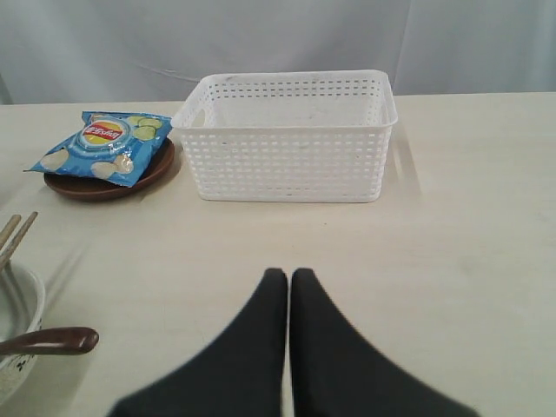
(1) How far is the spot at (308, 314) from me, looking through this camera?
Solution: 9.1 cm
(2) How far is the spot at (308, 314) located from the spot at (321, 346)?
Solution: 1.4 cm
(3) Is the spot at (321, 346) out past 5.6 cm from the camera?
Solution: yep
